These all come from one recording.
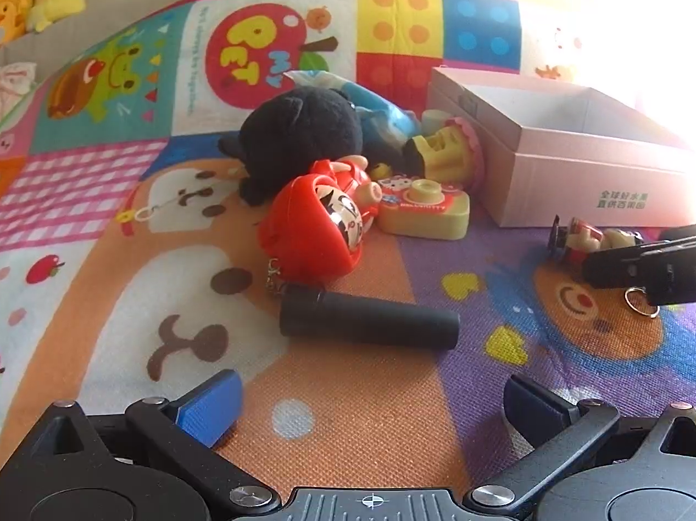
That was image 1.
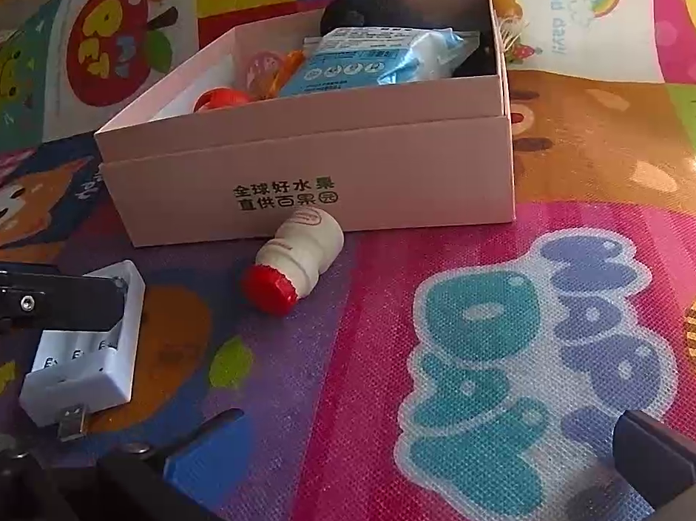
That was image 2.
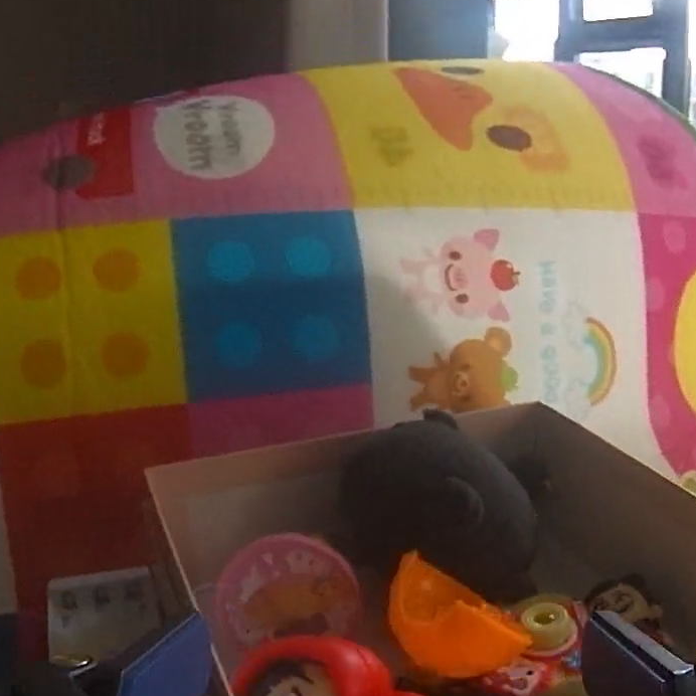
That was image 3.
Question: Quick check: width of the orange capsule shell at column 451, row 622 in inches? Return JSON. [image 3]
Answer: {"estimate_in": 1.3}

